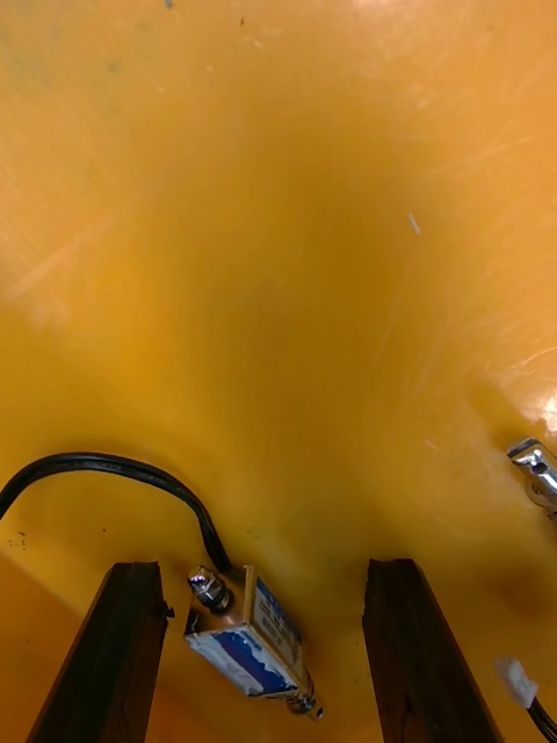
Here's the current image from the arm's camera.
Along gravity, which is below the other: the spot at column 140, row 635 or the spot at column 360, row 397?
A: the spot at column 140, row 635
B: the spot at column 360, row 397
B

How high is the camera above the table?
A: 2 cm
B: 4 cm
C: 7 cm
C

